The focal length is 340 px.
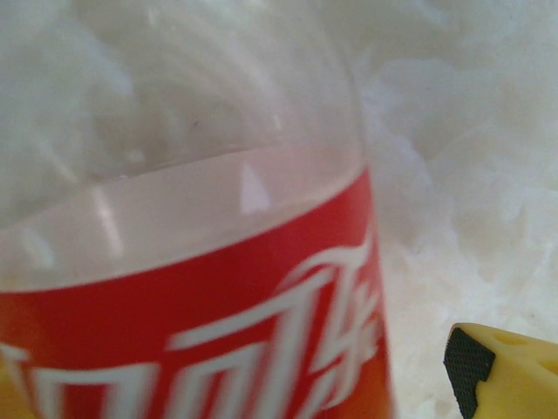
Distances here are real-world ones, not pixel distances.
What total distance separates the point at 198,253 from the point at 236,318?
0.069 feet

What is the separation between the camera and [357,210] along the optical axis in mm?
107

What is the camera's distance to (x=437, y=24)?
3.87 inches

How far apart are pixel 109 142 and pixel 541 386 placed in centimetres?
10.3

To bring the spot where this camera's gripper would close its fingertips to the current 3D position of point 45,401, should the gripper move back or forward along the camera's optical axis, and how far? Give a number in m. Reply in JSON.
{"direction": "back", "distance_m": 0.022}

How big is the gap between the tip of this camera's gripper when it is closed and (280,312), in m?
0.009

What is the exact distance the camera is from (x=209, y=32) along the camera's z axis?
8.3 centimetres

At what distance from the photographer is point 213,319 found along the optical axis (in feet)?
0.308

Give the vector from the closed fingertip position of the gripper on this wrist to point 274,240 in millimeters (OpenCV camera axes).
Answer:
(-1, -26, 6)

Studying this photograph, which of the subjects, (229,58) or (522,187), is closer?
(229,58)

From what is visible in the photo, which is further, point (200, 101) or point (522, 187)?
point (522, 187)

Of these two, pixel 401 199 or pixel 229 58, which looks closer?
pixel 229 58

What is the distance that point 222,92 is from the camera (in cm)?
8.7

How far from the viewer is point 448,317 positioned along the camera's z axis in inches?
5.09

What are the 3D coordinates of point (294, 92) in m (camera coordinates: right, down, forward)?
(0.006, -0.032, 0.092)

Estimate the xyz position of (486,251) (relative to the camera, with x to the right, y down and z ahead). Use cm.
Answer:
(7.9, 1.5, 12.6)

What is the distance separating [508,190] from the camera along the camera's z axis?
12.2 cm

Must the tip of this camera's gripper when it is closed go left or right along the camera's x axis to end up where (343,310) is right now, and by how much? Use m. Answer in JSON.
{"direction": "right", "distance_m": 0.022}

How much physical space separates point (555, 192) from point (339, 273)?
0.092m

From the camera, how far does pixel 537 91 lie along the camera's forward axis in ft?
0.373

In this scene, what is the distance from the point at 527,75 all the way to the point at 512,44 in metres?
0.012

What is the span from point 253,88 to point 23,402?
0.278 ft

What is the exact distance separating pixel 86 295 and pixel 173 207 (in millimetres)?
31

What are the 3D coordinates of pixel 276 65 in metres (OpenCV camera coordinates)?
(0.001, -0.038, 0.089)

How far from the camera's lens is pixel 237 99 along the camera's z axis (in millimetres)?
89
